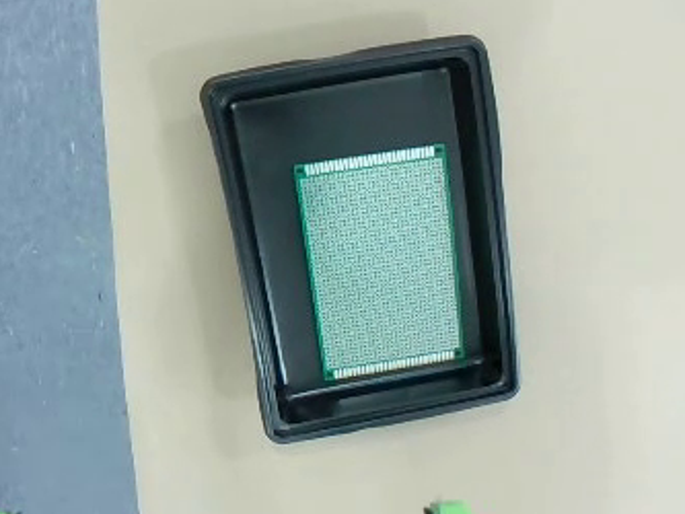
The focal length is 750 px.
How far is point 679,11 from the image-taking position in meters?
0.39

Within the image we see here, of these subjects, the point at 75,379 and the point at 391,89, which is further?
the point at 75,379

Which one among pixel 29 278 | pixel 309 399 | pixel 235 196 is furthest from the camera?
pixel 29 278

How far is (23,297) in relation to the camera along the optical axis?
125.5 centimetres

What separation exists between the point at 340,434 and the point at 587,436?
158mm

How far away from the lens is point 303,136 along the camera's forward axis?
0.37 meters

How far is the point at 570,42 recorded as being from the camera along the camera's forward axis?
38.3 cm

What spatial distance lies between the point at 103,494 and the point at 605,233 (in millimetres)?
1240

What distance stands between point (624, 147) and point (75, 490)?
1292 millimetres

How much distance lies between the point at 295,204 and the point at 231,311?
6.7cm

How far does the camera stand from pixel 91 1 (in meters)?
1.16

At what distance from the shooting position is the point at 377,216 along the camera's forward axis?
388 mm

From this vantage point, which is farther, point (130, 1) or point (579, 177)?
point (579, 177)

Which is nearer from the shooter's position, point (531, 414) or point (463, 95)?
point (463, 95)

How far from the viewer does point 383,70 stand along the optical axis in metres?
0.35

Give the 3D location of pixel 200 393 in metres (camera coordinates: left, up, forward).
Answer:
(0.078, -0.076, 0.401)

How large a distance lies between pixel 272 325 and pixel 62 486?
1.17 metres

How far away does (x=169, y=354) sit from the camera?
0.39 meters

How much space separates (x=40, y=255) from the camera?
48.94 inches

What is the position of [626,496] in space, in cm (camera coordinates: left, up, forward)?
(-19.5, -15.6, 45.7)

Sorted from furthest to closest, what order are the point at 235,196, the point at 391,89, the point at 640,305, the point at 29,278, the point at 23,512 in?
the point at 23,512 → the point at 29,278 → the point at 640,305 → the point at 391,89 → the point at 235,196

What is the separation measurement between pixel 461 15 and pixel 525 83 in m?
0.05

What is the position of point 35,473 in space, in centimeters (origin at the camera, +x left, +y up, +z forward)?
(60.2, -43.4, 133.9)
